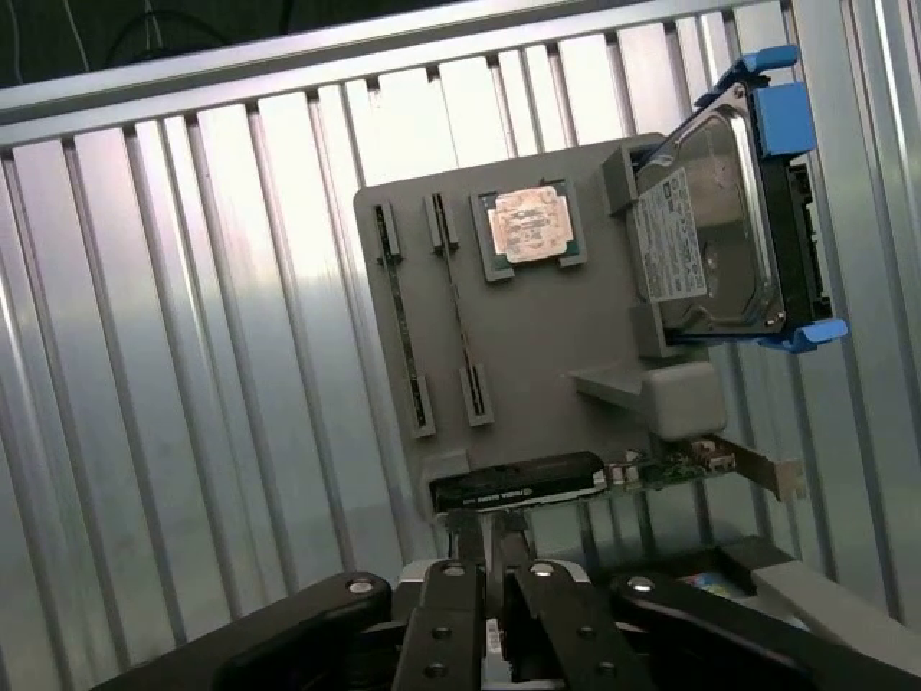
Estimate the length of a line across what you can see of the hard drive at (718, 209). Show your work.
Physical size ≈ 10.1 cm
Edge pixels: (702, 110), (740, 336)
Size in pixels = √((740 - 702)² + (336 - 110)²) = 229 px
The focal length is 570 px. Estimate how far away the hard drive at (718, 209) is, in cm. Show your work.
Depth = focal length · physical size / size in pixels = 570 · 10.1 / 229 = 25.1 cm
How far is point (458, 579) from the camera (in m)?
0.103
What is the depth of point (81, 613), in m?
0.370
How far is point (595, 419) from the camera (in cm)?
36.4
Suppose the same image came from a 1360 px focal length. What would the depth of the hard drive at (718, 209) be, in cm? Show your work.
Depth = focal length · physical size / size in pixels = 1360 · 10.1 / 229 = 60.0 cm
